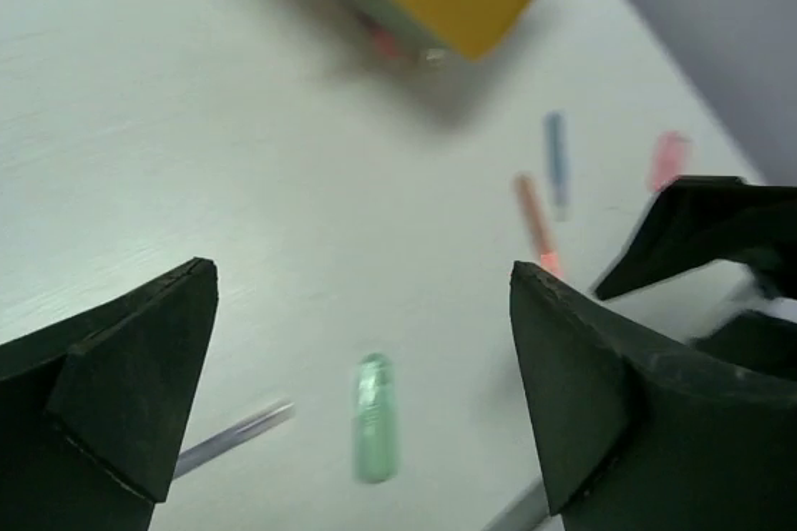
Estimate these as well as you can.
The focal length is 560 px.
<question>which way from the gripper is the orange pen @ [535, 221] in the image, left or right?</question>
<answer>right</answer>
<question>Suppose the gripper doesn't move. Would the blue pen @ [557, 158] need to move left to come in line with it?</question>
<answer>yes</answer>
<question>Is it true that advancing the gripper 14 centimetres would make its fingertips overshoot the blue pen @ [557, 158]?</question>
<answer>no</answer>
